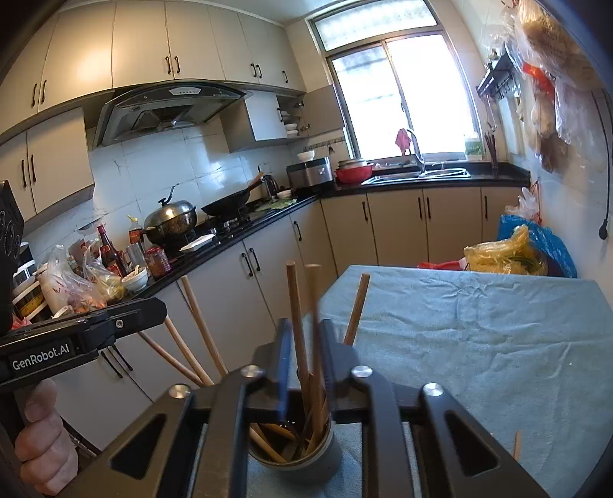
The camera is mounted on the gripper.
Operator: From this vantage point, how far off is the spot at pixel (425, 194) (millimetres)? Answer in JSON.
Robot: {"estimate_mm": 1202}
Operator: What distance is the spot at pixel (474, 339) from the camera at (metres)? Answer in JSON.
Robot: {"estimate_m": 0.283}
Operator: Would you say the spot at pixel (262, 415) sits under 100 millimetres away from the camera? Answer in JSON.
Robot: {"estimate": true}
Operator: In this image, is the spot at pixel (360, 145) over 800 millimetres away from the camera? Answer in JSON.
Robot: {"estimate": true}
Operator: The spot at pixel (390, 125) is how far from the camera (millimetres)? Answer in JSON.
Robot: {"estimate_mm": 1663}
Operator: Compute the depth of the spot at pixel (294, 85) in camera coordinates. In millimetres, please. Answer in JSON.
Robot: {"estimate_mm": 1593}
